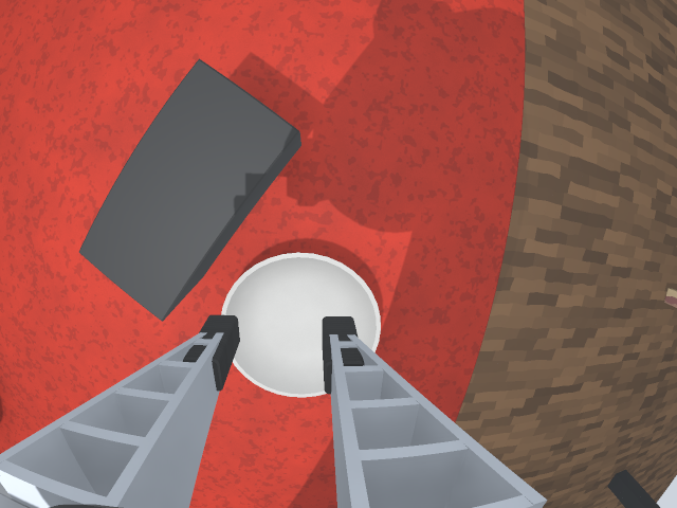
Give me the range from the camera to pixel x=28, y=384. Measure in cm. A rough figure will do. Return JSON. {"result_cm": 24}
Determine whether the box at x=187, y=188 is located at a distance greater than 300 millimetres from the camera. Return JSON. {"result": false}
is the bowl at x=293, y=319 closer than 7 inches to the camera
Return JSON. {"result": false}
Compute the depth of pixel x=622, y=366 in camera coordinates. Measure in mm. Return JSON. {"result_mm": 1438}
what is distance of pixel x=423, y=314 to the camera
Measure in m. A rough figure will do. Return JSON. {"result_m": 0.26}
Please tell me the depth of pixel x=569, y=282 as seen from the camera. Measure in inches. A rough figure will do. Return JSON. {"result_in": 50}
